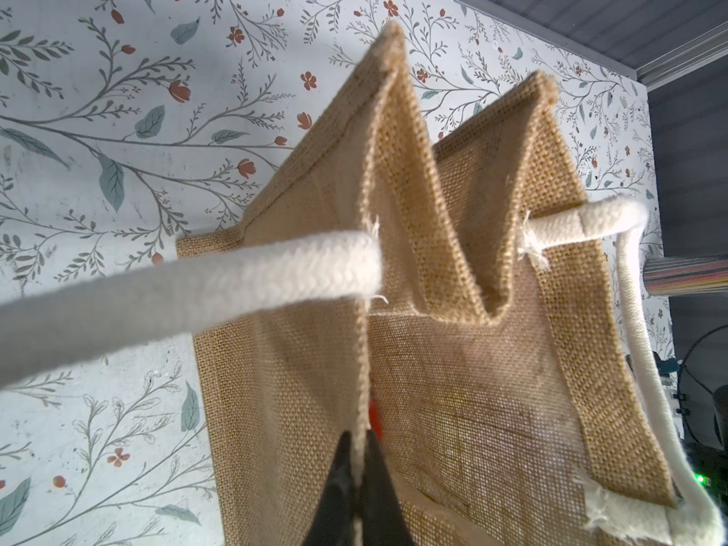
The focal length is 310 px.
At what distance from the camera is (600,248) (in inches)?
4.91

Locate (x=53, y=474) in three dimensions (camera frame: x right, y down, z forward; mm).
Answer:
(-211, 128, 201)

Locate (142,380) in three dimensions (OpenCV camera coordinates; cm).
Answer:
(-16.8, 7.6, 22.6)

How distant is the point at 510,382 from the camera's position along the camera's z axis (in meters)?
0.17

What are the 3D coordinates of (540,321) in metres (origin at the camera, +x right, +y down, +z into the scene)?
(0.083, 0.021, 0.146)

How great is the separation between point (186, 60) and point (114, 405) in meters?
0.26

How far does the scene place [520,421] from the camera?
6.41 inches

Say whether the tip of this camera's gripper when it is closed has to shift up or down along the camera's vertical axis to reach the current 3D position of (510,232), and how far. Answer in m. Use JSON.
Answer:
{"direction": "up", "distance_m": 0.063}

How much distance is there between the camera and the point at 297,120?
0.963 ft

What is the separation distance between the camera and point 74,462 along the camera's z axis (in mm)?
206

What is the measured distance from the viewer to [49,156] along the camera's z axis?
0.685 feet

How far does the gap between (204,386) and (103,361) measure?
0.07 meters

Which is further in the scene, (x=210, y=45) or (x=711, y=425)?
(x=711, y=425)

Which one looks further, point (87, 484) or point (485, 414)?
point (87, 484)

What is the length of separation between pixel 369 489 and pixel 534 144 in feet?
0.39

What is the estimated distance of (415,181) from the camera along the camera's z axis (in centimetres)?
8.7

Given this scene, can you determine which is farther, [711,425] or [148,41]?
[711,425]

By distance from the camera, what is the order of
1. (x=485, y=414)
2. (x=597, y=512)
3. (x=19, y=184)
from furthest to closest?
(x=19, y=184) → (x=485, y=414) → (x=597, y=512)

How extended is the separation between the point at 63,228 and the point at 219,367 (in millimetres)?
144

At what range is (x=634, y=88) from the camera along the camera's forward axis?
59.8cm

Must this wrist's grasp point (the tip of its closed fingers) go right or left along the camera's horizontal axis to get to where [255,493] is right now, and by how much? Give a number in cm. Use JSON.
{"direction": "left", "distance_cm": 7.2}

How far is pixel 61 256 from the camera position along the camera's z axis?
0.685 feet

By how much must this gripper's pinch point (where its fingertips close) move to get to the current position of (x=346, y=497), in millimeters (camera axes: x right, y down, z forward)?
(-1, -3, -26)

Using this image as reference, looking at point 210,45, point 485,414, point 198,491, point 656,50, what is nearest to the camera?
point 485,414

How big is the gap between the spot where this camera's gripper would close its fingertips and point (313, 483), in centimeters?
5.9

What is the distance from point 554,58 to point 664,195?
0.39 m

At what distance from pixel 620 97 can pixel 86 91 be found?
0.78m
